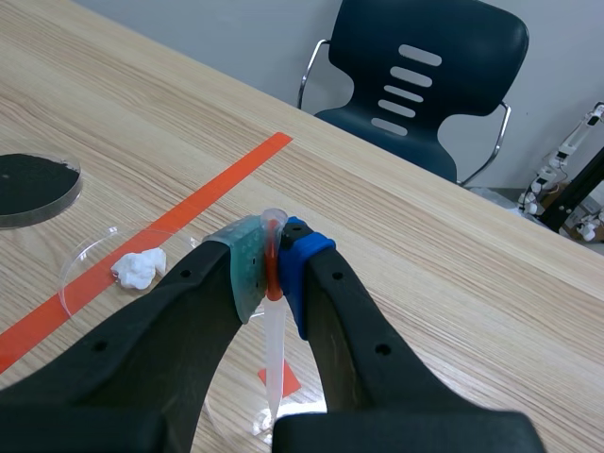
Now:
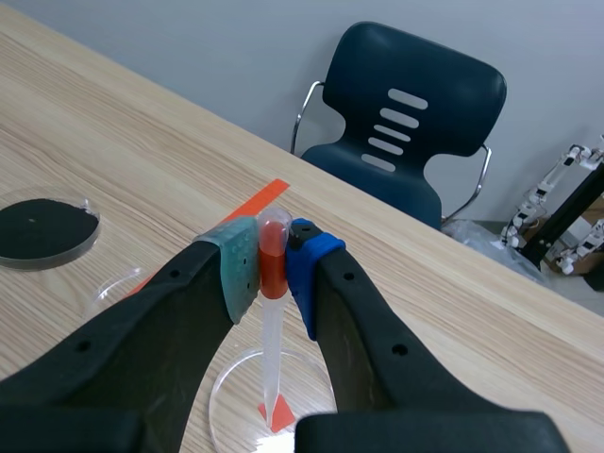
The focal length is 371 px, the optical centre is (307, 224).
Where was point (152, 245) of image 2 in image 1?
[139, 201]
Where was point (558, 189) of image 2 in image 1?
[580, 151]
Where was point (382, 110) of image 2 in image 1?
[393, 69]
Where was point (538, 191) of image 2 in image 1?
[559, 154]
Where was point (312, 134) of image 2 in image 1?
[319, 99]
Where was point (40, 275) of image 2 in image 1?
[14, 233]
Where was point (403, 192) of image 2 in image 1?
[416, 157]
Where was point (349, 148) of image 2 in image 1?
[358, 112]
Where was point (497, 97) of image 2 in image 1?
[518, 49]
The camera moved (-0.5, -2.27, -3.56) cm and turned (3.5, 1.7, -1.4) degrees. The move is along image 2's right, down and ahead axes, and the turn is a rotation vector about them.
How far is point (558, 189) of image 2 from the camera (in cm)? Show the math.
In image 1: (580, 151)
Lens distortion: small
With the camera's turn undone = (580, 151) rotated by (-3.5, -1.7, 1.4) degrees = (562, 182)
Parallax in y = 182 - 189 = -7 px, too small to triangulate
Depth ≈ 146.7 cm
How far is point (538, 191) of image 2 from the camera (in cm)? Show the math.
In image 1: (559, 154)
Lens distortion: small
With the camera's turn undone = (559, 154) rotated by (-3.5, -1.7, 1.4) degrees = (542, 184)
Parallax in y = 184 - 191 = -7 px, too small to triangulate
Depth ≈ 146.4 cm
